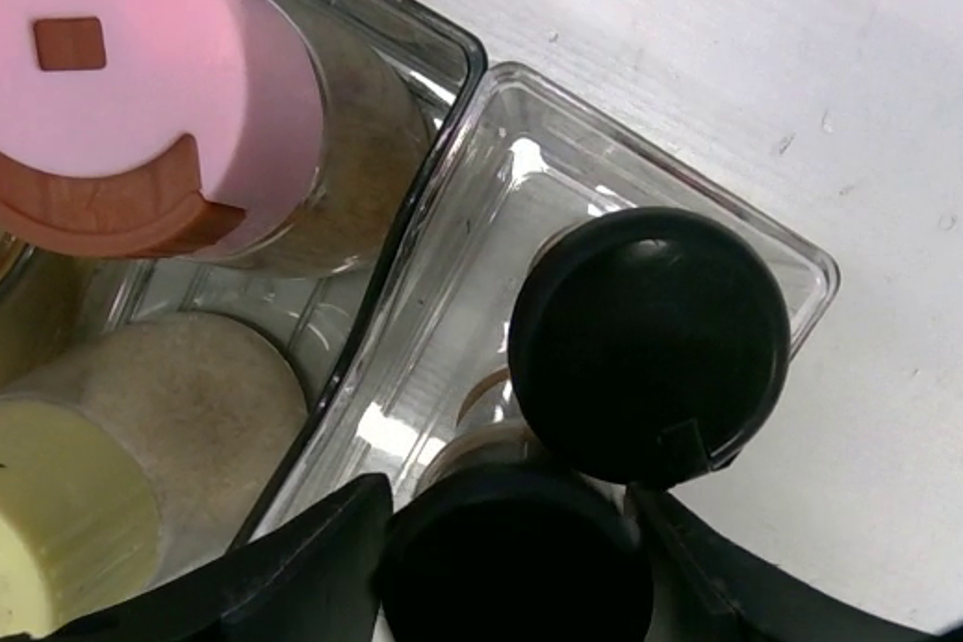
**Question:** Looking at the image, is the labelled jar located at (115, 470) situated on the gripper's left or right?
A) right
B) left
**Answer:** B

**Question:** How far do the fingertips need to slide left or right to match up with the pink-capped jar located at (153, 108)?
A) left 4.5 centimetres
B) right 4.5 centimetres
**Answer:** A

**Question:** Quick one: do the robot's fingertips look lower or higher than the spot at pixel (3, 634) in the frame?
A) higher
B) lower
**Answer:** A

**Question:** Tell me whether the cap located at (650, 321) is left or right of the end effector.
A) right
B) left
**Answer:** A

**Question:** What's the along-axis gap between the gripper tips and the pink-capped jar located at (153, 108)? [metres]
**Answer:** 0.008 metres.

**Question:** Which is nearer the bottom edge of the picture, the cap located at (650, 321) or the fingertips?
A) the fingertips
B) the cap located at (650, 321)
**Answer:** A

